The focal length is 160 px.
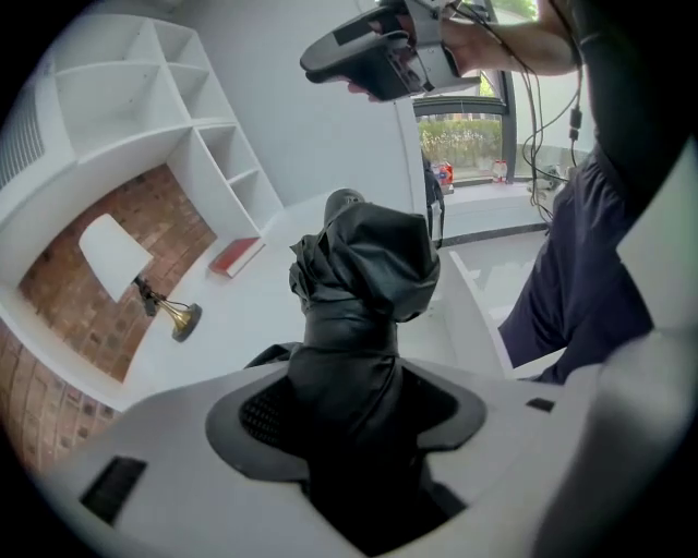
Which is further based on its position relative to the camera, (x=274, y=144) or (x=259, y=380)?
(x=274, y=144)

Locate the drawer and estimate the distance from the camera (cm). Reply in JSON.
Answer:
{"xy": [479, 319], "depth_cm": 20.2}

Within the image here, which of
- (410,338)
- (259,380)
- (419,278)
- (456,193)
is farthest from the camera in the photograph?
(456,193)

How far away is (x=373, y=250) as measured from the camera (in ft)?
0.317

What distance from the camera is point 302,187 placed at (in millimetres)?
1032

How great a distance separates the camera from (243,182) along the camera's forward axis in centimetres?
71.4

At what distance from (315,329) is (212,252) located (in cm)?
78.5

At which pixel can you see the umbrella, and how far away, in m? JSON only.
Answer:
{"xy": [362, 287], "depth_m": 0.099}

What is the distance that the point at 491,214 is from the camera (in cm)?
103.5

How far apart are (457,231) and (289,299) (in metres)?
1.402

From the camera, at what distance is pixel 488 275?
1.001 metres

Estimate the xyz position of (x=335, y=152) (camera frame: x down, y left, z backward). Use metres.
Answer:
(-0.774, 0.068, -0.868)

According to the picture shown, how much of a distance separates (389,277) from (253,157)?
927mm

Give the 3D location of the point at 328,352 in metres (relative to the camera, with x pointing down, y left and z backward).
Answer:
(0.047, 0.011, -0.096)

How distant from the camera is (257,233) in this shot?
63.4 cm

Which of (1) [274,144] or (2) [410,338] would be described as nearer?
(2) [410,338]

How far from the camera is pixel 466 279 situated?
0.775 feet

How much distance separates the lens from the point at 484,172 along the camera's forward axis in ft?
3.443

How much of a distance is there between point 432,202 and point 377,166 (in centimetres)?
46.4
